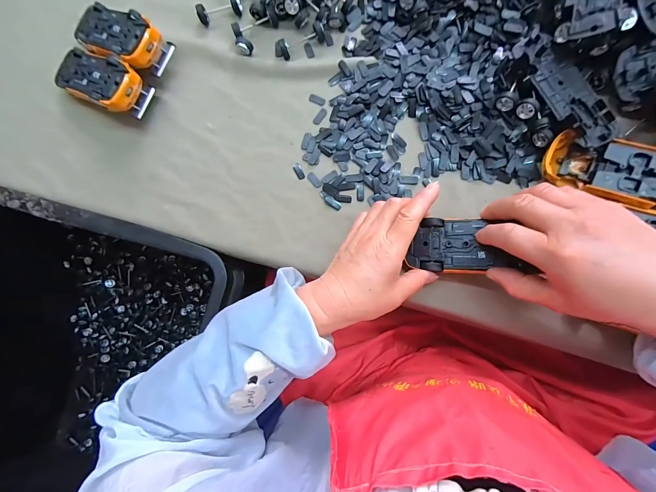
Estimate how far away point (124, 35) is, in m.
0.331
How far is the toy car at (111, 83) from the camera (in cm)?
35.2
